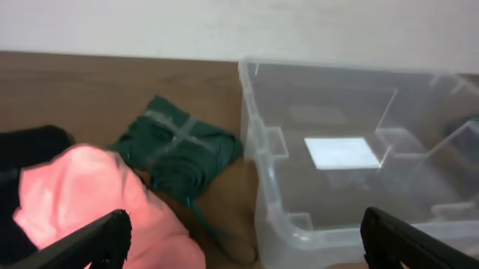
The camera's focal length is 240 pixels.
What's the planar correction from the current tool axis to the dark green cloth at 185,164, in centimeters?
7 cm to the left; 9 cm down
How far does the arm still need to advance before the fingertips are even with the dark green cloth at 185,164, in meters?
0.18 m
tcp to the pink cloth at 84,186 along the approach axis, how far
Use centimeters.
14 cm
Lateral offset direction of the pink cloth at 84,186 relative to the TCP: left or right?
Left
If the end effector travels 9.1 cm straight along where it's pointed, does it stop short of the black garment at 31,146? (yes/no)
Yes
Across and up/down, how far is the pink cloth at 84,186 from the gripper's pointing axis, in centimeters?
17 cm to the left; 9 cm down
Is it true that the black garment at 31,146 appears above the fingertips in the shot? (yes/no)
Yes
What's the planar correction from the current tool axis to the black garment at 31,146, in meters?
0.27 m to the left; 0.08 m down
